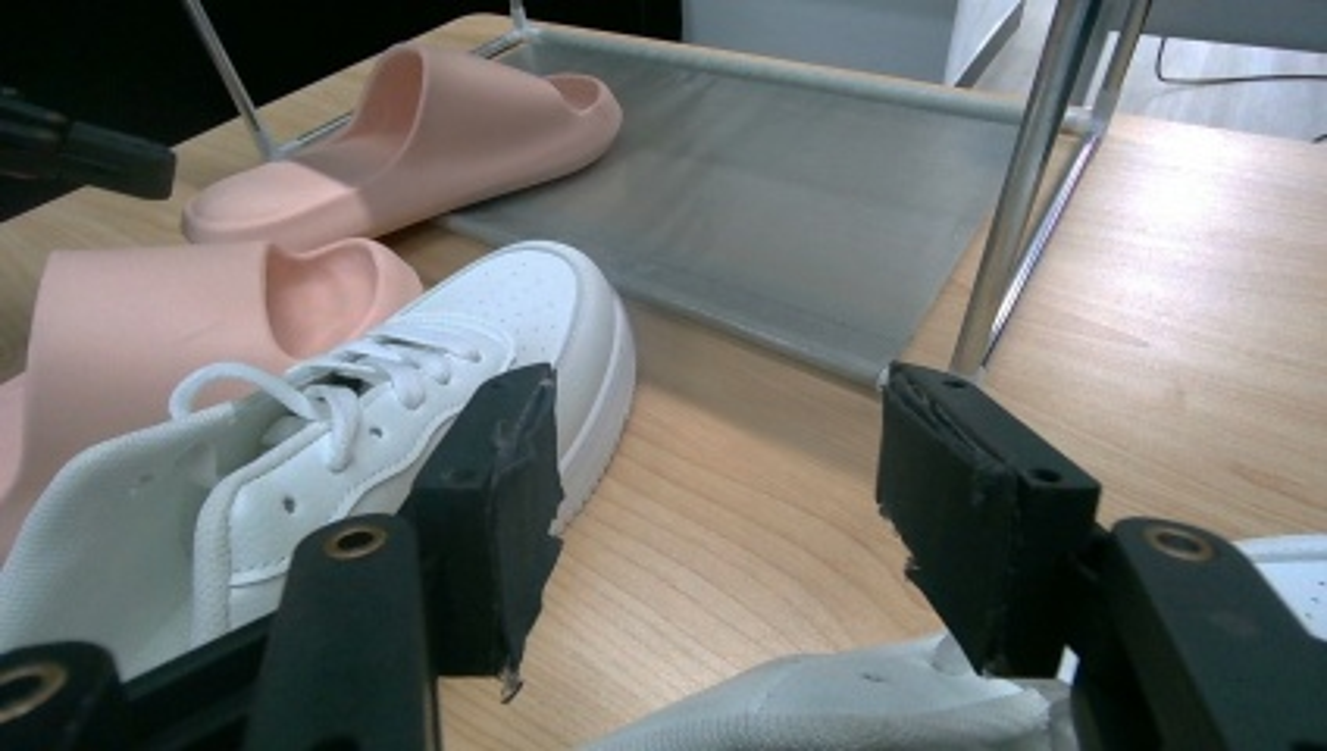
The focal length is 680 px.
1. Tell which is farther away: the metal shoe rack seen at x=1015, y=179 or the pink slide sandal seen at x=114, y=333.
The pink slide sandal, by depth.
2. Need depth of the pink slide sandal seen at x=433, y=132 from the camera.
I'd estimate 37.3 cm.
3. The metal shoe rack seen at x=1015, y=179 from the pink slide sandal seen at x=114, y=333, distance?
My estimate is 30.3 cm.
